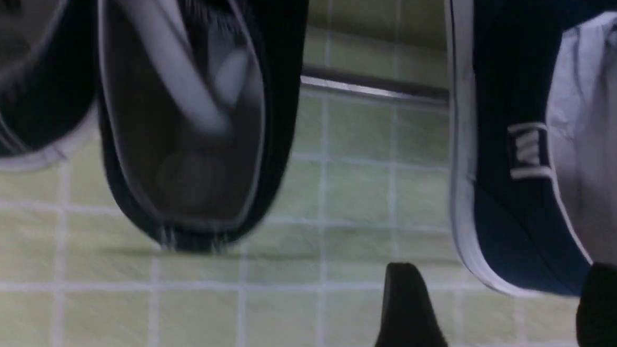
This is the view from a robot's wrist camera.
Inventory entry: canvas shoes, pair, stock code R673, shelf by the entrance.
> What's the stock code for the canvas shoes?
The stock code is R673.
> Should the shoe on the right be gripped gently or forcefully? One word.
Gently
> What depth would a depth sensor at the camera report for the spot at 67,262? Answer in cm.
26.4 cm
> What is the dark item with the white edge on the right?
It's a navy shoe with a pale lining.
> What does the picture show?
Dark shoes, seen from above, are on a pale green surface with a grid of light lines, with dark gripper fingertips at the bottom edge.
